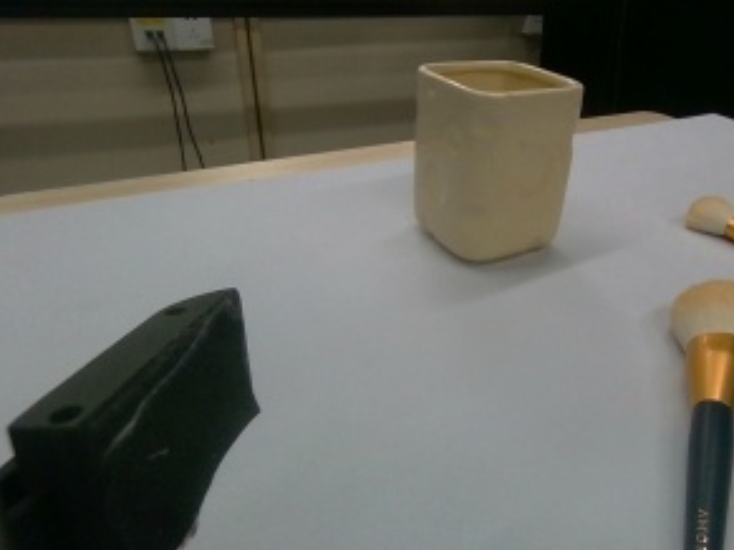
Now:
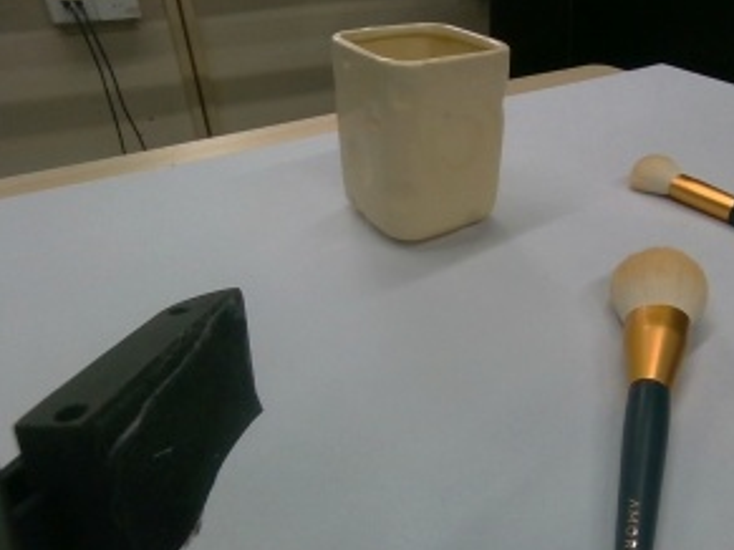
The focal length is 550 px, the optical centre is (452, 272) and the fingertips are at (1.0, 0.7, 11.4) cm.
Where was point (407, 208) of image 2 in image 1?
[477, 229]
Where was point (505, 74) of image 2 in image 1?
[578, 110]
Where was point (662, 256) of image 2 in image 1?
[724, 287]
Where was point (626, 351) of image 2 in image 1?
[689, 375]
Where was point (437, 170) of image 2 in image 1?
[509, 195]
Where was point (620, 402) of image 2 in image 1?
[683, 422]
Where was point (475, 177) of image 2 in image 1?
[542, 205]
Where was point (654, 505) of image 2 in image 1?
[722, 519]
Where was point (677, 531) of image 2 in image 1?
out of view
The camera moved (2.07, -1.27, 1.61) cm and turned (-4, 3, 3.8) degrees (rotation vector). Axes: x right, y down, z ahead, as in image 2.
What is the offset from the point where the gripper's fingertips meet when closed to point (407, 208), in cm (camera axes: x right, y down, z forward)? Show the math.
In image 1: (477, 229)
Lens distortion: small
With the camera's turn undone = (477, 229) rotated by (4, -3, -3.8) degrees = (444, 190)
Shift in x = 444 - 407 = 37 px
Pixels from centre = 444 - 452 = -8 px
Depth = (focal length * move right - pixels from centre * move ahead) / shift = (550 * 2.07 - (-8) * 1.61) / 37 = (1138.5 - (-12.88)) / 37 = 1151.38 / 37 = 31.1 cm
Right of the camera = (x - centre x) * depth / focal length = (407 - 452) * 31.1 / 550 = -2.5 cm
Down from the camera = (y - centre y) * depth / focal length = (208 - 272) * 31.1 / 550 = -3.6 cm
Offset = (right, down, depth) - fingertips = (-2.5, -3.6, 31.1) - (1.0, 0.7, 11.4) = (-3.5, -4.3, 19.7) cm
Between the fingers? no
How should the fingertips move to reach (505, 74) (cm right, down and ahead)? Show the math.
In image 1: (578, 110)
Lens distortion: small
With the camera's turn undone = (578, 110) rotated by (4, -3, -3.8) degrees = (538, 62)
Shift in x = 538 - 505 = 33 px
Pixels from centre = 538 - 452 = 86 px
Depth = (focal length * move right - pixels from centre * move ahead) / shift = (550 * 2.07 - 86 * 1.61) / 33 = (1138.5 - 138.46) / 33 = 1000.04 / 33 = 30.3 cm
Right of the camera = (x - centre x) * depth / focal length = (505 - 452) * 30.3 / 550 = 2.9 cm
Down from the camera = (y - centre y) * depth / focal length = (74 - 272) * 30.3 / 550 = -10.9 cm
Offset = (right, down, depth) - fingertips = (2.9, -10.9, 30.3) - (1.0, 0.7, 11.4) = (1.9, -11.6, 18.9) cm
Between the fingers? no
